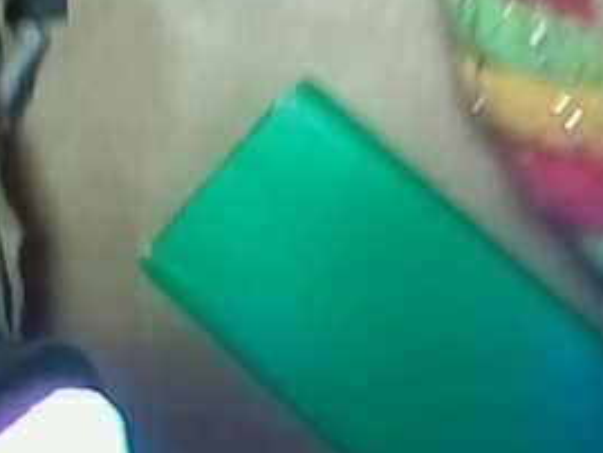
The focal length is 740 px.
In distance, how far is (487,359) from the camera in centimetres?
8.1

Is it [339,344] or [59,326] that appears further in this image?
[59,326]

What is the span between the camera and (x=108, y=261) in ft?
0.334

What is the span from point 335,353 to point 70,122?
0.048 meters

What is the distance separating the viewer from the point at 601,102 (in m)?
0.078

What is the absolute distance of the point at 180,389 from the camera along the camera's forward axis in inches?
3.99

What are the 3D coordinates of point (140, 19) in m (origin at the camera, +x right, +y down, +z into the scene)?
(-0.022, -0.027, 0.097)

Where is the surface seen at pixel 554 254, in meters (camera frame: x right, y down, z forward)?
(0.031, 0.004, 0.089)

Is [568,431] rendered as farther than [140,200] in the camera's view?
No

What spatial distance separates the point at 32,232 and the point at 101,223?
1.0 cm

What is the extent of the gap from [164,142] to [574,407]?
0.060 m

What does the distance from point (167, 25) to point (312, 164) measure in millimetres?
31

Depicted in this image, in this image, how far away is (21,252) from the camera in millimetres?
104

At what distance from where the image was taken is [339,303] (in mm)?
83

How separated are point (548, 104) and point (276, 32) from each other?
36 mm

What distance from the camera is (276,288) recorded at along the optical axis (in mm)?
84

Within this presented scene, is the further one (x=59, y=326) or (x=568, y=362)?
(x=59, y=326)

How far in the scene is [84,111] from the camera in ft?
0.329

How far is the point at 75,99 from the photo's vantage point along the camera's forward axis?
0.100 metres

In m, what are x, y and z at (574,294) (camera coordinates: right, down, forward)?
(0.033, 0.009, 0.088)

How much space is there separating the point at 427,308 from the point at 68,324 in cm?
5.0
